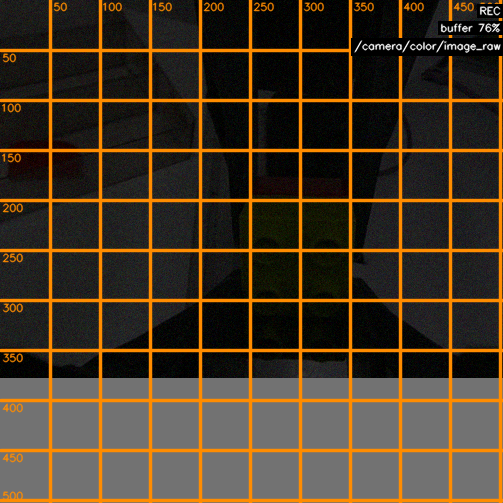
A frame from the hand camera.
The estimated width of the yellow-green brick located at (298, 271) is 3 cm.
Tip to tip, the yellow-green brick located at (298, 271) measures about 6 cm.
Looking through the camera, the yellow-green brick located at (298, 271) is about 12 cm away.
